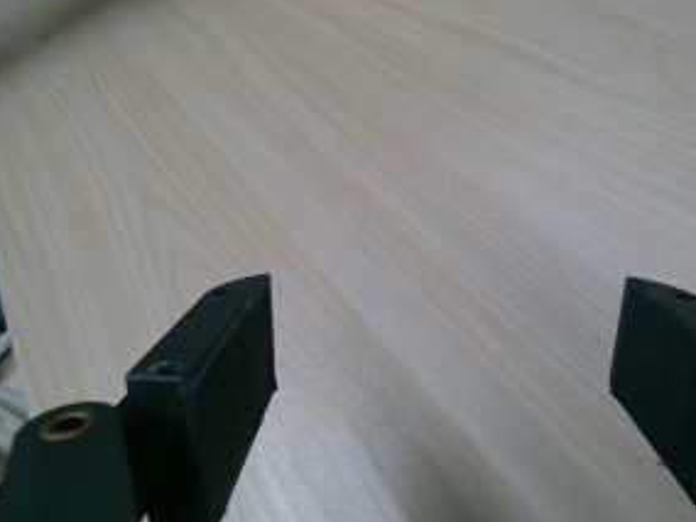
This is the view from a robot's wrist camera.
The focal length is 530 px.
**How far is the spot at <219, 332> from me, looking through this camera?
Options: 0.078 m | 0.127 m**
0.078 m

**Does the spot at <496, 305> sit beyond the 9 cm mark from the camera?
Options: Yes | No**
Yes

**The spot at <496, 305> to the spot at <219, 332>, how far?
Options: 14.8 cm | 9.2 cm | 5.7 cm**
9.2 cm

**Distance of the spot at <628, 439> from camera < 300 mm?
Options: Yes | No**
Yes

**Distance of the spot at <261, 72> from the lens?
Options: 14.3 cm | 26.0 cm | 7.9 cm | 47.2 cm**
26.0 cm

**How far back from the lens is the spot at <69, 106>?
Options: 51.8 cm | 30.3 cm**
30.3 cm

